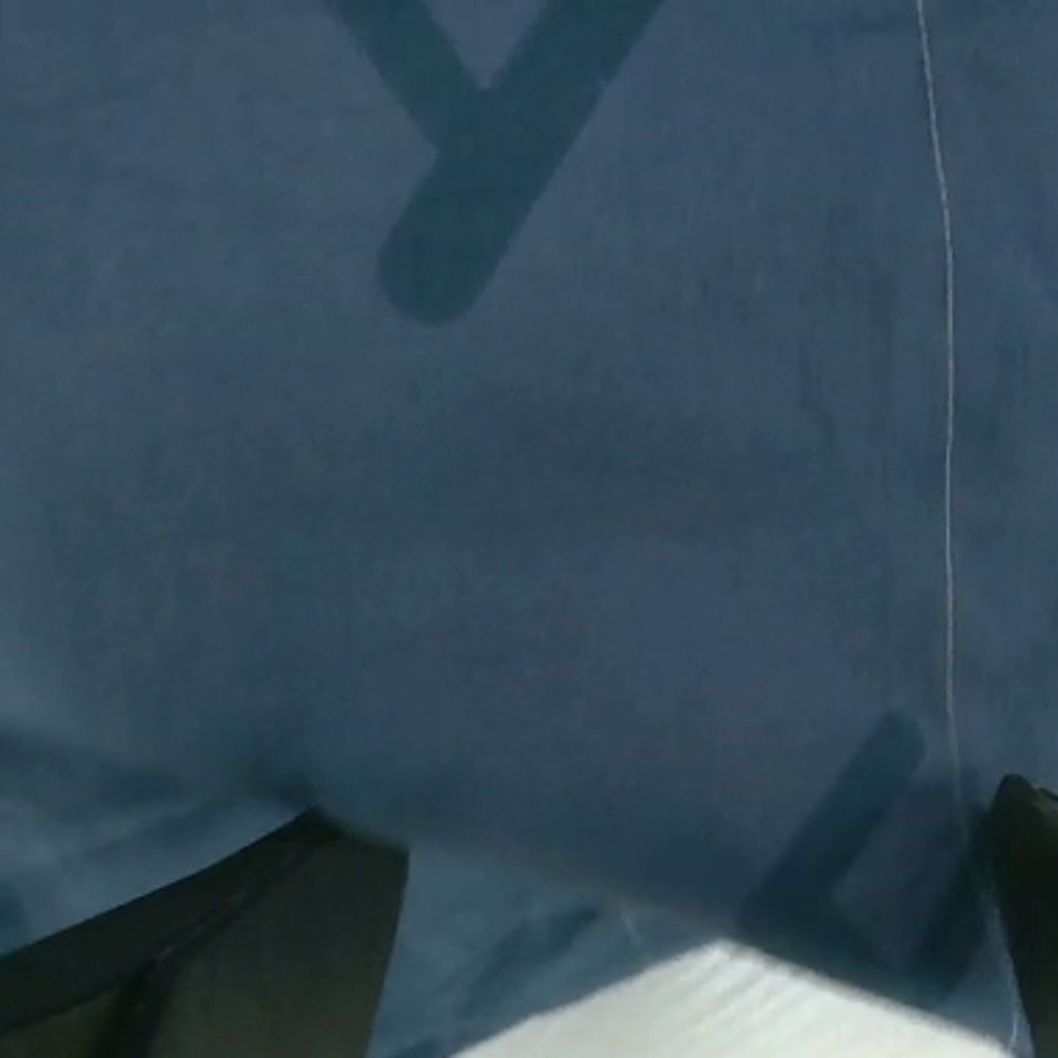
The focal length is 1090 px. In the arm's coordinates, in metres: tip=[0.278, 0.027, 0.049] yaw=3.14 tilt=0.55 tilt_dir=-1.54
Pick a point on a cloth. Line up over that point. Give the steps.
Cloth: pixel (608, 452)
Where the gripper would land: (695, 810)
Offset right in the image ≈ -0.009 m
Offset up in the image ≈ 0.050 m
Image right, in the arm's axes = (cos(yaw), sin(yaw)) = (cos(3.14), sin(3.14)) = (-1.000, 0.002)
Image up, in the arm's axes = (-sin(yaw), cos(yaw)) = (-0.002, -1.000)
Move = offset right × image right + offset up × image up = -0.009 × (-1.000, 0.002) + 0.050 × (-0.002, -1.000) = (0.009, -0.050) m
New position = tip + move = (0.278, 0.027) + (0.009, -0.050) = (0.287, -0.023) m
Distance to move = √(0.009² + (-0.050)²) = 0.051 m
Lined up before moving (within 0.02 m)? 0.051 ≥ 0.02, so no
